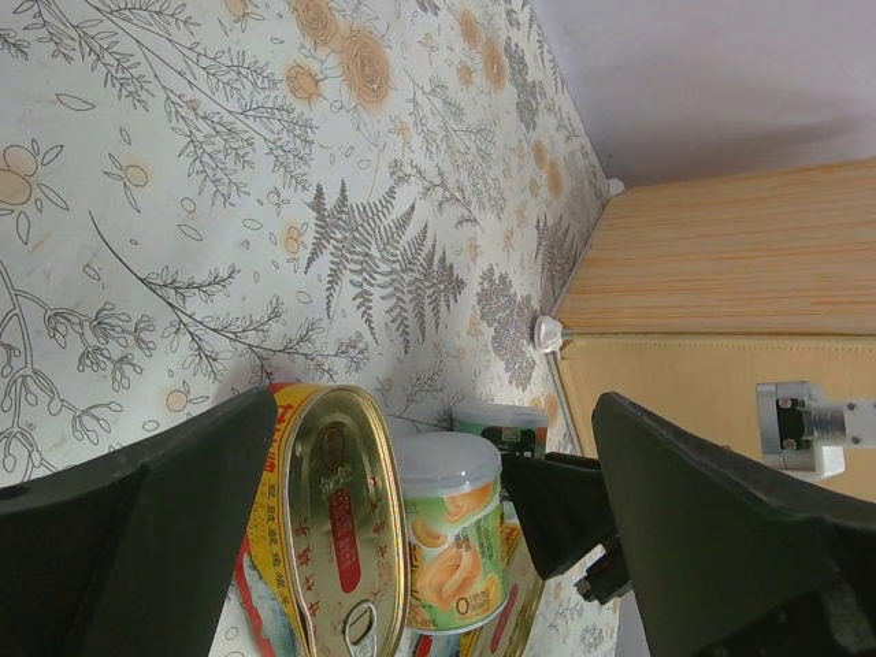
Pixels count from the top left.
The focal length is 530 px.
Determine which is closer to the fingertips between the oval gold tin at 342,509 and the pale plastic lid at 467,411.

The oval gold tin

